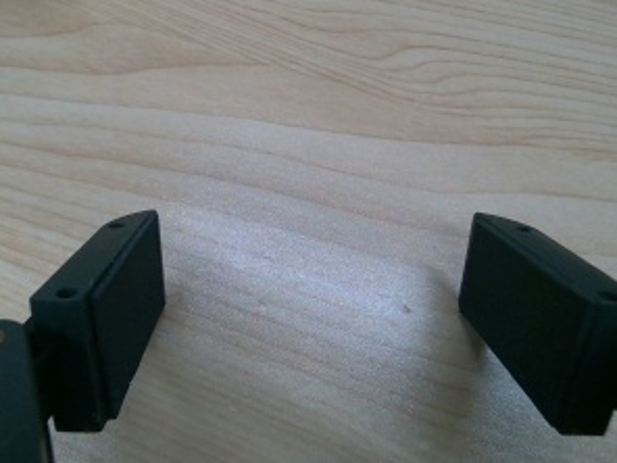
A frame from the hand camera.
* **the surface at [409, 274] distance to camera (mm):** 109
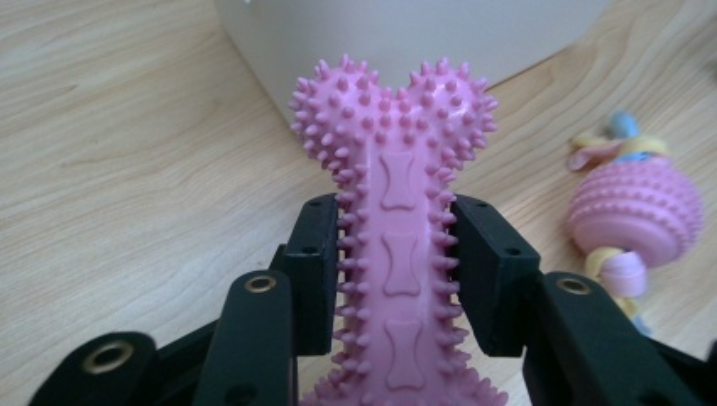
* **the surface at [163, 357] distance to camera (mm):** 61
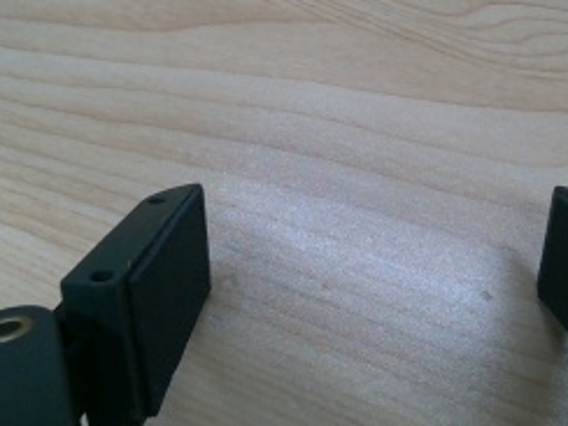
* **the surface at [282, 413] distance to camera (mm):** 93
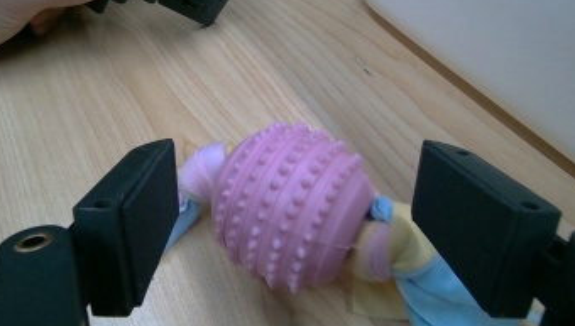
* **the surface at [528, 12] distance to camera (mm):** 144
